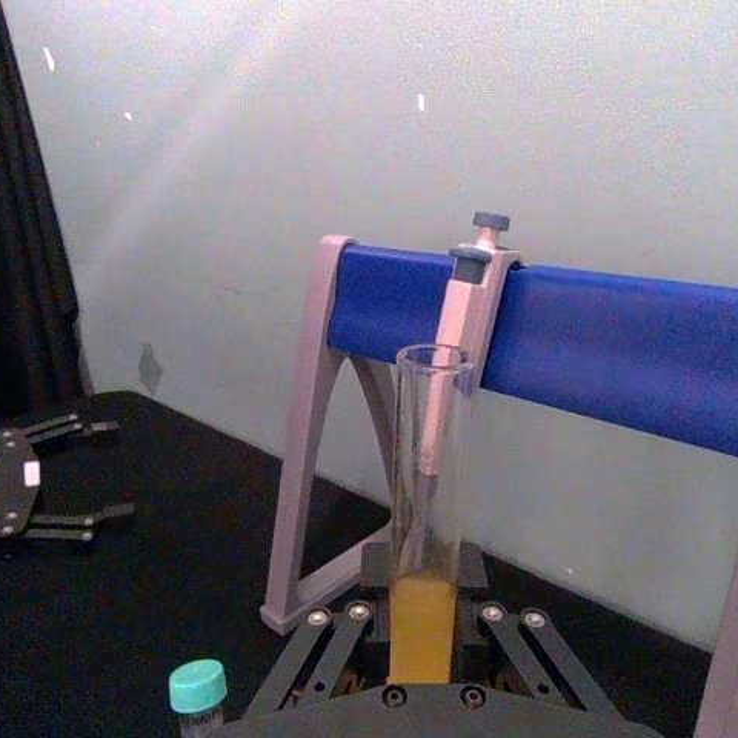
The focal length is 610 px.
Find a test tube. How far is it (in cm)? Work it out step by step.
Pixel: (197, 684)
Endpoints: (171, 698), (223, 698)
Size in pixels = 223 - 171 = 52 px
Physical size: about 2.0 cm
Depth = focal length * physical size / size in pixels = 610 * 2.0 / 52 = 23.5 cm
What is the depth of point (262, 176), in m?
0.600
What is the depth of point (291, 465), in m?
0.420
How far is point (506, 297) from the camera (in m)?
0.315
